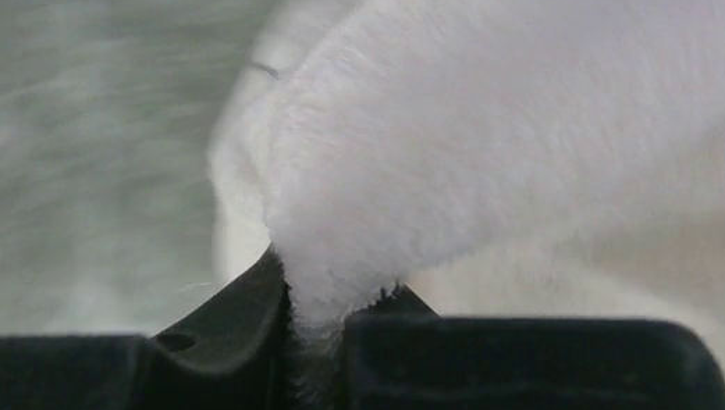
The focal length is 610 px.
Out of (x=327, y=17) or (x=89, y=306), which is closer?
(x=327, y=17)

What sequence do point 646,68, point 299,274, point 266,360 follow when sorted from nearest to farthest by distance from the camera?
point 266,360 < point 299,274 < point 646,68

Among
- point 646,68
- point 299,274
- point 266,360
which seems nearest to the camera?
point 266,360

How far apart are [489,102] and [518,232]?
0.045 metres

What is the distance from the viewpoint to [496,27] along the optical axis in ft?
0.652

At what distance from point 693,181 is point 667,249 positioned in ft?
0.080

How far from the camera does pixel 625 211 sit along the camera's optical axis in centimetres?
20.2

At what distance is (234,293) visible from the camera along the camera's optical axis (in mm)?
94

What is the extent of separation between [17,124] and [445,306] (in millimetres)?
185

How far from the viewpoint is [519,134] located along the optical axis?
0.636 feet

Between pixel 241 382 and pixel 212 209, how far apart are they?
191mm

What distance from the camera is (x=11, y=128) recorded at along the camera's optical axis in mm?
242

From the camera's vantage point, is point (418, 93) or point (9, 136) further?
point (9, 136)

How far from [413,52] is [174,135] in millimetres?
98

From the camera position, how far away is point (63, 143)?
0.239m

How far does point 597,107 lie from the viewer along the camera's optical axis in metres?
0.192

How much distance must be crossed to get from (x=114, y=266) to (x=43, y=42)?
9.4 cm

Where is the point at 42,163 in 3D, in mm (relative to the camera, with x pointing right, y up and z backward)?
(-130, 17, -242)

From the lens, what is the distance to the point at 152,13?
0.226 metres

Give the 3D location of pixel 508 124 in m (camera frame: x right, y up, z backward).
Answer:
(0.047, 0.026, -0.194)

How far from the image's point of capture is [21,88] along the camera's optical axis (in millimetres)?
239

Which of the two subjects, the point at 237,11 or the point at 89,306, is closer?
the point at 237,11

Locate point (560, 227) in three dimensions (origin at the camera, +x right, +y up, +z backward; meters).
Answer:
(0.066, -0.007, -0.205)
